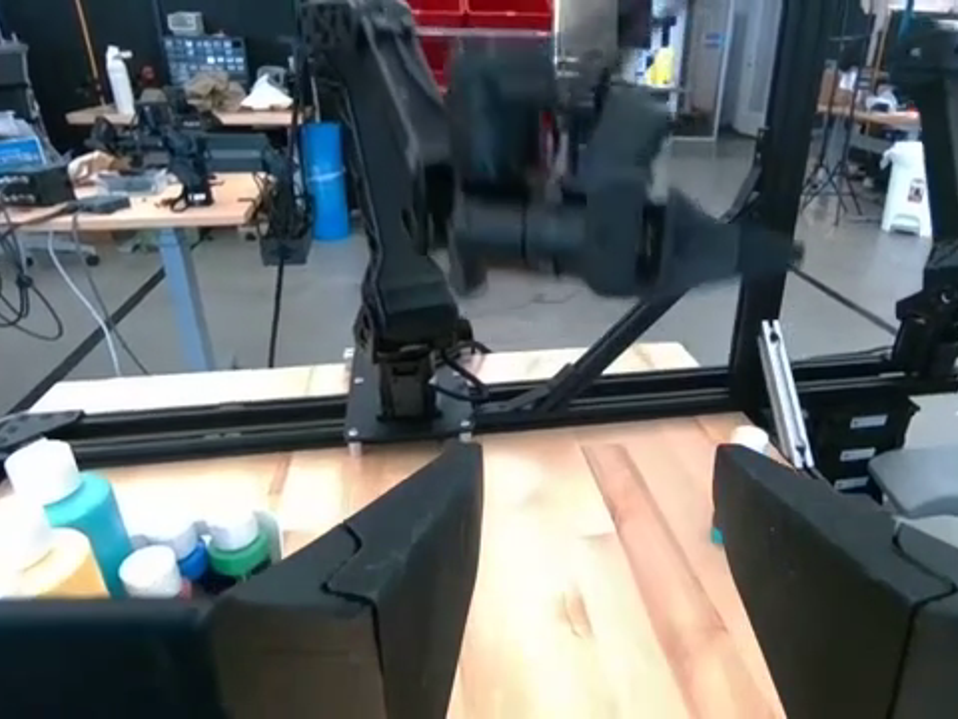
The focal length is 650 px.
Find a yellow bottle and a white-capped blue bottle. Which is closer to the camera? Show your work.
Yellow bottle: pixel (34, 560), depth: about 28.9 cm
White-capped blue bottle: pixel (74, 498), depth: about 33.5 cm
Depths: 28.9 < 33.5
Closer to the camera: yellow bottle
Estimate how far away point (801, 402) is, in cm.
71.9
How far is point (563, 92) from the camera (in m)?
0.351
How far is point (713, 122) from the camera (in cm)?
542.4
